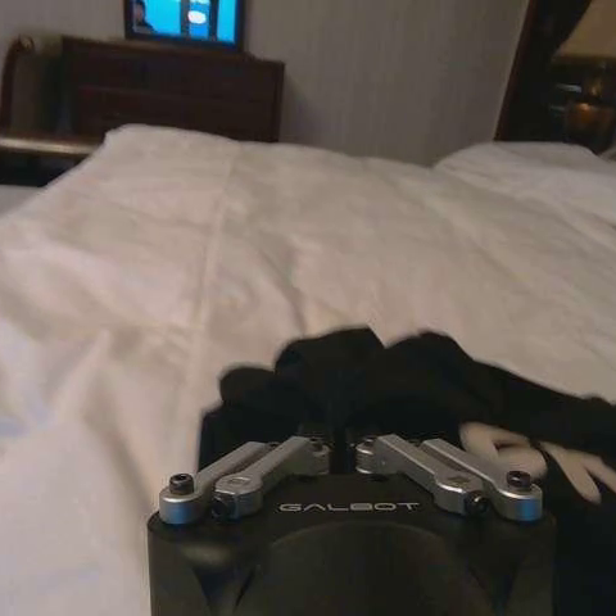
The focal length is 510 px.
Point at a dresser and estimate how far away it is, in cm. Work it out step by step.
Location: (211, 90)
Edge pixels: (65, 86), (279, 99)
Size in pixels = sqrt((279 - 65)**2 + (99 - 86)**2) = 214 px
Physical size ~ 110.6 cm
Distance from the camera = focal length * physical size / size in pixels = 510 * 110.6 / 214 = 263.6 cm
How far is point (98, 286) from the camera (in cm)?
45.6
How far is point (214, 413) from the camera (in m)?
0.258
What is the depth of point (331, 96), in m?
3.212
